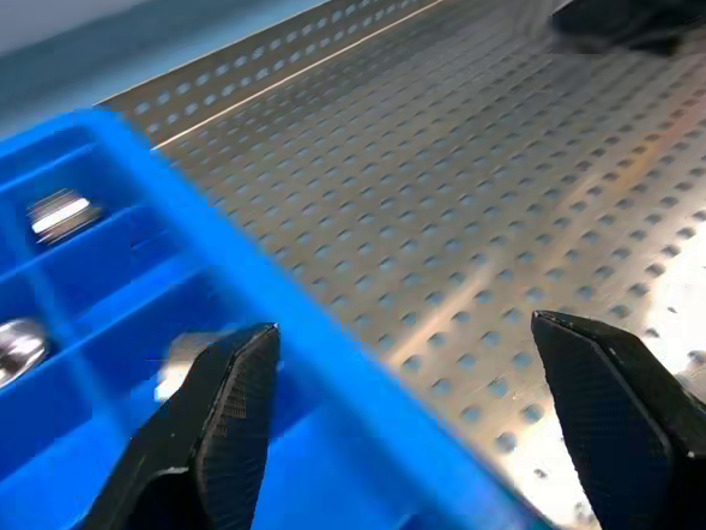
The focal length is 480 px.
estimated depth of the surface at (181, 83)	35.9 cm.
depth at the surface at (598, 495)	7.8 cm.
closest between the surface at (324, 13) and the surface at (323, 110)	The surface at (323, 110).
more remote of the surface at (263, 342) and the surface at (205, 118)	The surface at (205, 118).
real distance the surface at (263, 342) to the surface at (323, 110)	28.1 cm.
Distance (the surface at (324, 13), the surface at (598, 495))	42.5 cm.
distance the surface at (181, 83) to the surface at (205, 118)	3.2 cm.
